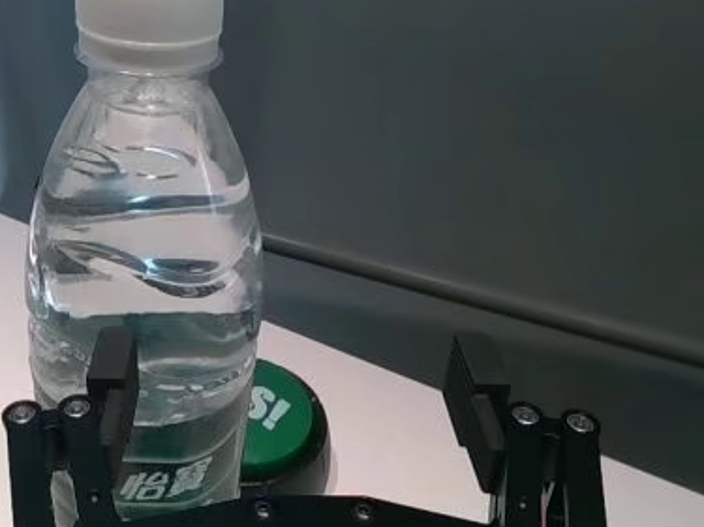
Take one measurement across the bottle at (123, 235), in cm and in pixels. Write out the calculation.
Real size ≈ 5.2 cm
Opposite edges: (29, 235), (260, 235)
Apparent size = 260 - 29 = 231 px
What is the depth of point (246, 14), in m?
0.824
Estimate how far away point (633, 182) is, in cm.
74.6
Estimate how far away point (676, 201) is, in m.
0.738
